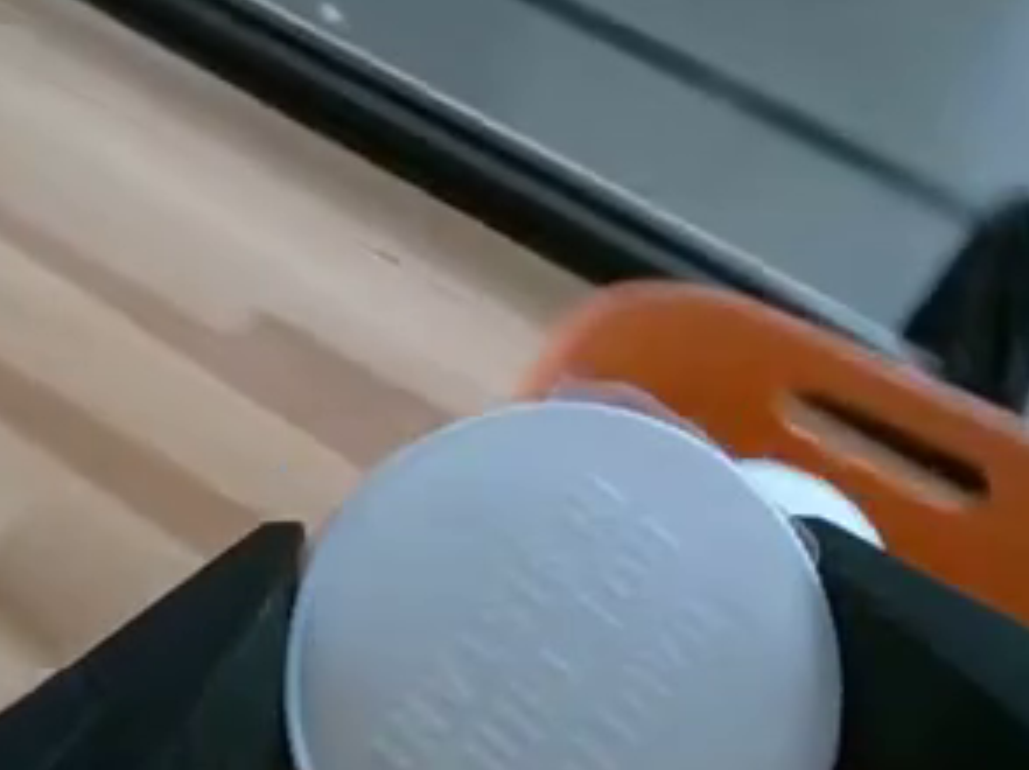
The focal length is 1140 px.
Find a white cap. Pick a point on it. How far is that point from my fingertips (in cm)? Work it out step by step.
Where the fingertips would meet: pixel (562, 570), depth ≈ 10.9 cm
White cap: pixel (561, 656), depth ≈ 8.9 cm
Forward = object depth - fingertip depth = 8.9 - 10.9 = -2.0 cm
Right of the fingertips ≈ -0.2 cm
Down from the fingertips ≈ 0.3 cm
Distance = sqrt(forward^2 + right^2 + down^2) = sqrt((-2.0)^2 + (-0.2)^2 + 0.3^2) = 2.0 cm
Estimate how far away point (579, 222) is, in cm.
36.3
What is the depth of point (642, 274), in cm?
36.2
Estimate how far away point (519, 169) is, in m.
0.372
